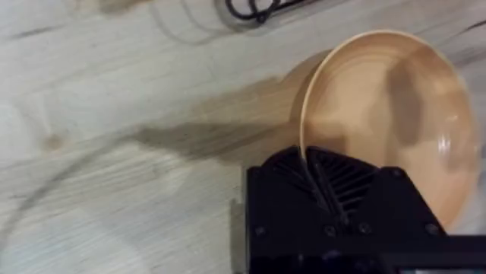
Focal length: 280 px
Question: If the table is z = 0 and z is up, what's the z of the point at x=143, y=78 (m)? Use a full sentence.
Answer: Relative to the table, the height of the point at x=143, y=78 is 0.000 metres.

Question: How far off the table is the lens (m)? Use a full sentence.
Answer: The lens's height over the table is 0.227 metres.

